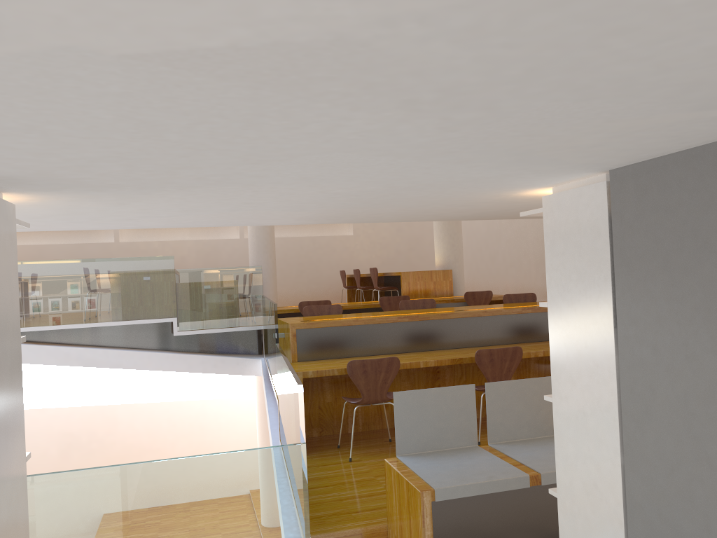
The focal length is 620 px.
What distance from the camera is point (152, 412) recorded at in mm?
11154

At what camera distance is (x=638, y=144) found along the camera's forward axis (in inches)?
56.2

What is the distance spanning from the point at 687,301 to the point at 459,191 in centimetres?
83

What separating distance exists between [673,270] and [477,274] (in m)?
10.5

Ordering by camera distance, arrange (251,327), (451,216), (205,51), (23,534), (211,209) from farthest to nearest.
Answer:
(251,327)
(451,216)
(211,209)
(23,534)
(205,51)

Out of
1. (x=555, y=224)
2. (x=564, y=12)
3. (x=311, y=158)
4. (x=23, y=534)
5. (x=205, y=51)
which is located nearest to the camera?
(x=564, y=12)

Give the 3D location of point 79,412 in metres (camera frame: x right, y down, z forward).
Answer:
(-4.87, 2.50, 10.84)

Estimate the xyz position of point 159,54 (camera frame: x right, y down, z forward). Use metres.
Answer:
(-0.23, -0.25, 0.73)

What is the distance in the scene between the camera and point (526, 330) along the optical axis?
5.55 m

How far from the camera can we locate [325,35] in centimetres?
69

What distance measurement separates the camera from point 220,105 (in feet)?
3.11

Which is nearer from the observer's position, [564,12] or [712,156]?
[564,12]

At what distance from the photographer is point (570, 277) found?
2009mm

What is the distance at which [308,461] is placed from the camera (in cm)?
431

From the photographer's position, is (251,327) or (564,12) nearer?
(564,12)

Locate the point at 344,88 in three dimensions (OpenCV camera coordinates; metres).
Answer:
(-0.02, -0.26, 0.89)

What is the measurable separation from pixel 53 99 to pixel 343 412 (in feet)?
13.0

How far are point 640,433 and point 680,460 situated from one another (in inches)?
5.9

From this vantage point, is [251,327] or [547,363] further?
[251,327]

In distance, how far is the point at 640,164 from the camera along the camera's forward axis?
1673 millimetres

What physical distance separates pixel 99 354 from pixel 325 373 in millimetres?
4018

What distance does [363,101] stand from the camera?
3.15 ft

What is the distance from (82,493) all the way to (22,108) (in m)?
2.28
